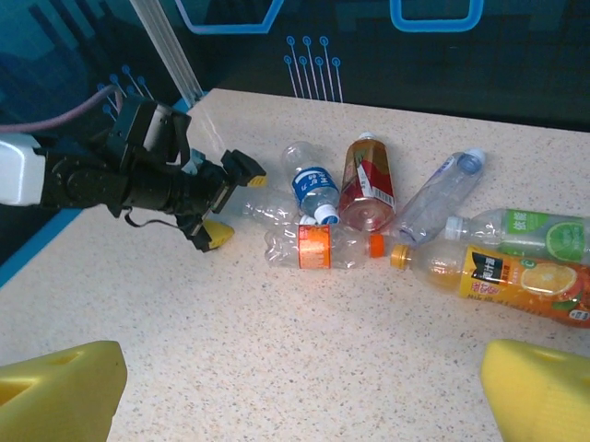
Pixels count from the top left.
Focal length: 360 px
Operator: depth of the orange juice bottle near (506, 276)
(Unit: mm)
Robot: about 368 mm
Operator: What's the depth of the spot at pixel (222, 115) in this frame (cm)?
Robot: about 81.7 cm
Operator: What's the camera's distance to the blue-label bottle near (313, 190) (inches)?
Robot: about 20.1 in
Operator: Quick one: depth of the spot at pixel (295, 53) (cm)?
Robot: about 70.8 cm
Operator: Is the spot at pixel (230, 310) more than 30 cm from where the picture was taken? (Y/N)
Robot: Y
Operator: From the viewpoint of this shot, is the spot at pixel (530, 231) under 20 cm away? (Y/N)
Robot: N
